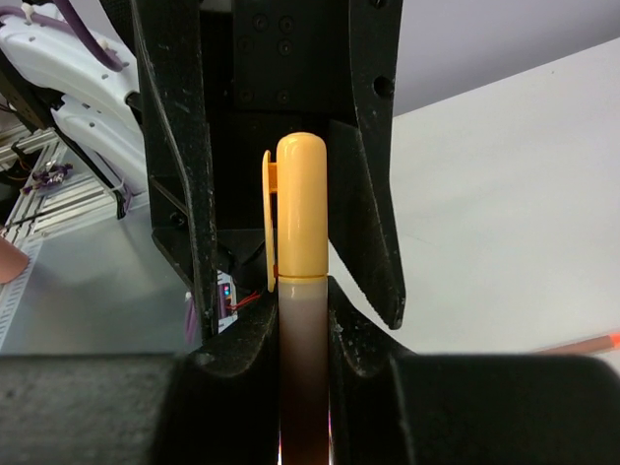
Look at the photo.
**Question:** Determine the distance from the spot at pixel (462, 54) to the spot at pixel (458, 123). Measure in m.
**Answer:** About 0.156 m

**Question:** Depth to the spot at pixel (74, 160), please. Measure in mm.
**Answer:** About 896 mm

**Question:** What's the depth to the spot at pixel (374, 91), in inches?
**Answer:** About 5.3 in

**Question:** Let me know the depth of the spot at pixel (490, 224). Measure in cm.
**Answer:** About 48.4 cm

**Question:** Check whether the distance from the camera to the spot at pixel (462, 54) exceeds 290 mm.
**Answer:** Yes

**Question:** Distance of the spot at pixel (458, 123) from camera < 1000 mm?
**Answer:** Yes

